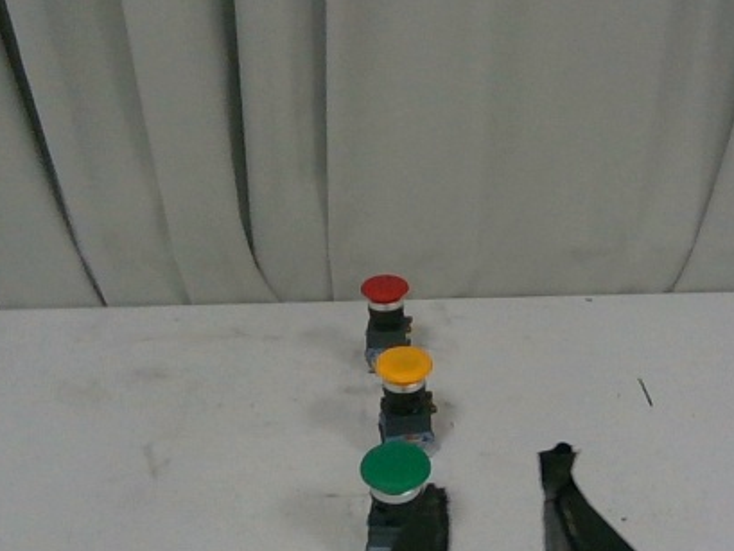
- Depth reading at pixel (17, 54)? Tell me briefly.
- 614 mm from the camera.
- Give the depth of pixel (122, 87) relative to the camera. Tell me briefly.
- 609 mm, roughly.
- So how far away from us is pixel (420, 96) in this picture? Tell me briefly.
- 590 mm or so.
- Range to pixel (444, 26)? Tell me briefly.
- Close to 561 mm.
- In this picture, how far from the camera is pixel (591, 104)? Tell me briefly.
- That's 590 mm.
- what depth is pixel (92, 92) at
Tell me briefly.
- The camera is 610 mm from pixel (92, 92).
